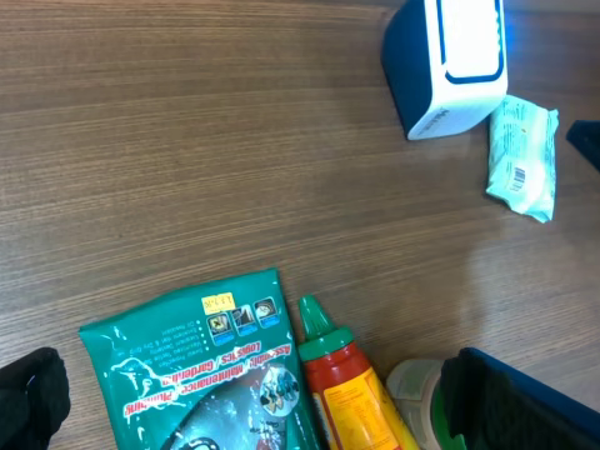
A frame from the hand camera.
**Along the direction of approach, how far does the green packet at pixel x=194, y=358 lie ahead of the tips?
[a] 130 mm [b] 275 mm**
a

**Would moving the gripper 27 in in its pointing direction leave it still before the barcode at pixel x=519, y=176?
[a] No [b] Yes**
a

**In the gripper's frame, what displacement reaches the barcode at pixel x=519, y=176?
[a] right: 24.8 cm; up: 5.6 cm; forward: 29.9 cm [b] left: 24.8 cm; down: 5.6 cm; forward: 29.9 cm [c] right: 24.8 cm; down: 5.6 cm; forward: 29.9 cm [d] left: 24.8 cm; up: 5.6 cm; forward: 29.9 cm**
c

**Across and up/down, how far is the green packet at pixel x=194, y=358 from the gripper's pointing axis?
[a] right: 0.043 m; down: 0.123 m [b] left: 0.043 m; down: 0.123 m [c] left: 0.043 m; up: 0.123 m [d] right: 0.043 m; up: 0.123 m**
b

